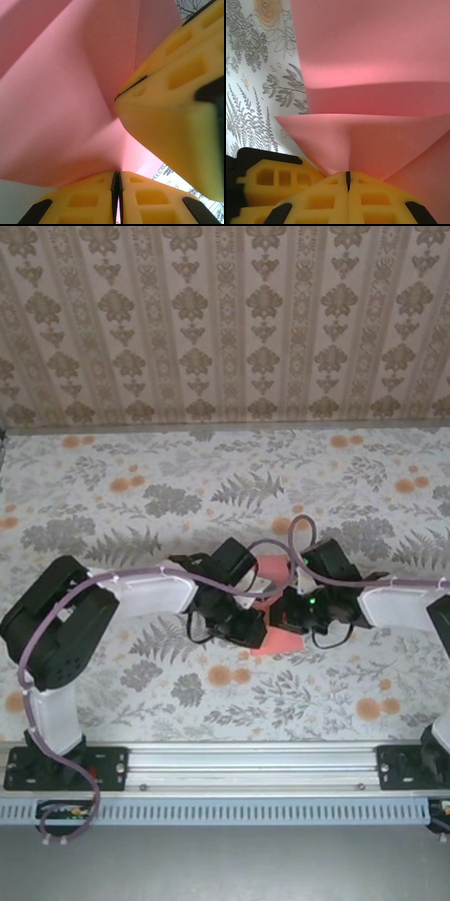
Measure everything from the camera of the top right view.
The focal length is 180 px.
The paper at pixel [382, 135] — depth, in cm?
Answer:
I'd estimate 7.9 centimeters.
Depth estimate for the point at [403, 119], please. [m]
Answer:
Close to 0.074 meters.
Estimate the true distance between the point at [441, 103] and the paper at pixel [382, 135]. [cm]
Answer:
Just about 2.7 centimeters.
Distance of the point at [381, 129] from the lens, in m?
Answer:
Estimated at 0.079 meters.
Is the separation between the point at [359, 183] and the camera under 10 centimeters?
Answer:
Yes
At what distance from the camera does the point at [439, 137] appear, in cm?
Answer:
I'd say 6.9 centimeters.
